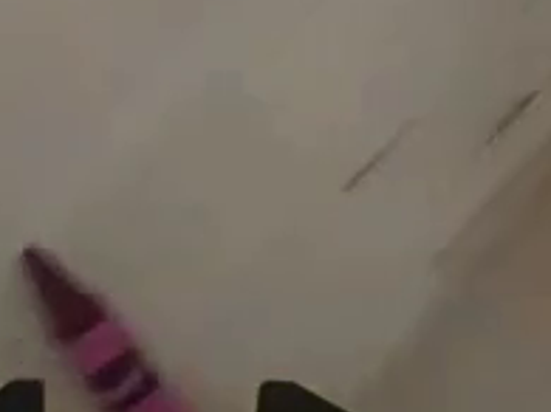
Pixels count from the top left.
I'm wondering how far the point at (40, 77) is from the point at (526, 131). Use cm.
7.4

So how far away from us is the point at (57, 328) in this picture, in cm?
12.3

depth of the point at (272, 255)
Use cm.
13.6

